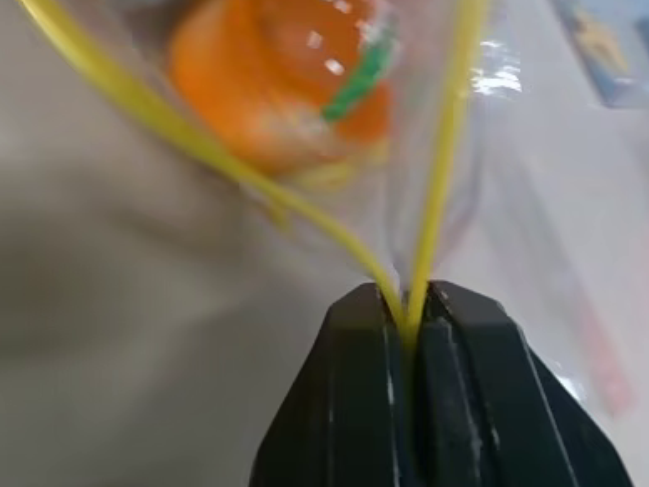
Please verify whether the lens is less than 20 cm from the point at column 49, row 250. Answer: Yes.
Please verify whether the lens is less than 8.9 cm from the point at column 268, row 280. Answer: No.
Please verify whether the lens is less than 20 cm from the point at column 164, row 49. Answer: Yes.
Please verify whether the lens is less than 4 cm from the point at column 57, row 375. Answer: No.
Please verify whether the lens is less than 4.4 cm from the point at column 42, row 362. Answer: No.
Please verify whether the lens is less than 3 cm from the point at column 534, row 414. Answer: No.
